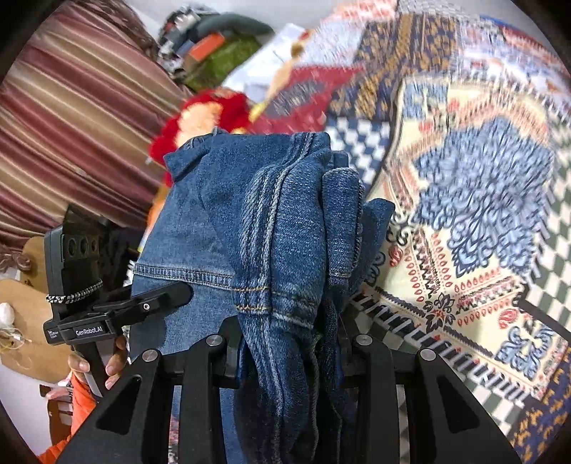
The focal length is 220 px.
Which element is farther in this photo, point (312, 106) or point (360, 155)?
point (312, 106)

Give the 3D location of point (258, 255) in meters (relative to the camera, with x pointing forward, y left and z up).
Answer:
(0.084, 0.011, -0.006)

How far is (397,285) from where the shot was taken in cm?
14.0

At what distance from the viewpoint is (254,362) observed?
0.259 feet

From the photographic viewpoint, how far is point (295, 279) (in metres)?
0.080

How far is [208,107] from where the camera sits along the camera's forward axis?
444 mm

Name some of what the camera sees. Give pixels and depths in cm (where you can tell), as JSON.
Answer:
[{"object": "patterned rug", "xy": [464, 221], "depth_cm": 11.6}, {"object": "orange sleeve", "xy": [80, 396]}]

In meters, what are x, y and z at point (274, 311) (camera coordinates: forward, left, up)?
(0.077, 0.005, -0.026)

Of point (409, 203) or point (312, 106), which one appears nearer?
point (409, 203)

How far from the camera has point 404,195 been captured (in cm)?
16.0

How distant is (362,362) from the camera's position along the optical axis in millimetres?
69

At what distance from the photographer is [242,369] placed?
0.069 metres

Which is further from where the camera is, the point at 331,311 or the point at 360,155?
the point at 360,155

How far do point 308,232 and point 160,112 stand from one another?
1.743m

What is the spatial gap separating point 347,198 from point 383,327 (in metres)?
0.096

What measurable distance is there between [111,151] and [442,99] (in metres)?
1.699

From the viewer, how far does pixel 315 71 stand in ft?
1.024

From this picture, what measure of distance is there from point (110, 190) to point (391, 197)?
5.642 ft
